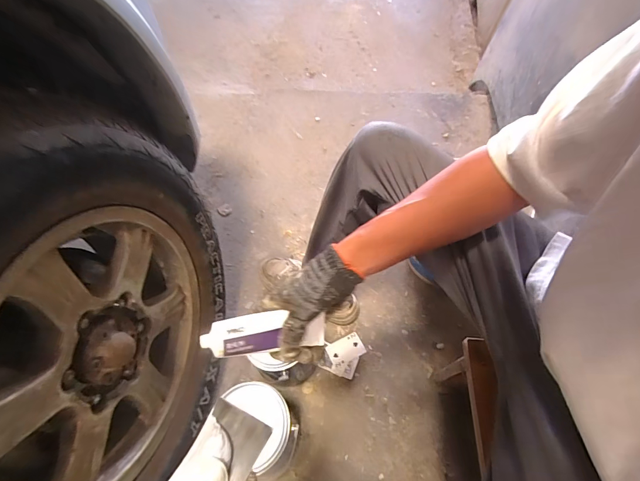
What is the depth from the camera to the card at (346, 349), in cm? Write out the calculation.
Opposite edges: (326, 356), (361, 340)
True size across the line of sight ≈ 9.4 cm
Size in pixels = sqrt((361 - 326)^2 + (356 - 340)^2) = 38 px
Focal length ≈ 330 px
Depth = focal length * true size / size in pixels = 330 * 9.4 / 38 = 81.6 cm
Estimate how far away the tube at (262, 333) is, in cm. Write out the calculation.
Opposite edges: (199, 340), (325, 324)
True size across the line of sight ≈ 14.5 cm
Size in pixels = sqrt((325 - 199)^2 + (340 - 324)^2) = 127 px
Depth = focal length * true size / size in pixels = 330 * 14.5 / 127 = 37.7 cm
